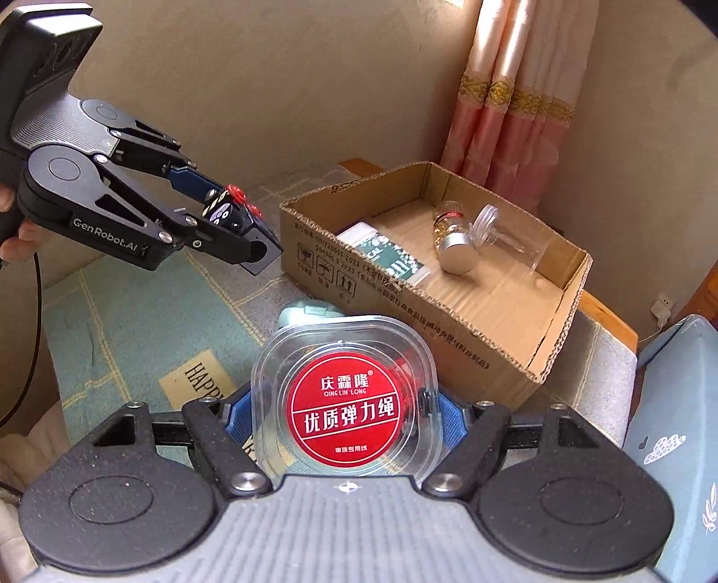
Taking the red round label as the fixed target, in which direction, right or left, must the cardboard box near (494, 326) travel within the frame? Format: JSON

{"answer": "left"}

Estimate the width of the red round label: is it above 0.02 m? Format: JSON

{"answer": true}

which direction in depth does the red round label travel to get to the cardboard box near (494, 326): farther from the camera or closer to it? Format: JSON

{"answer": "farther"}

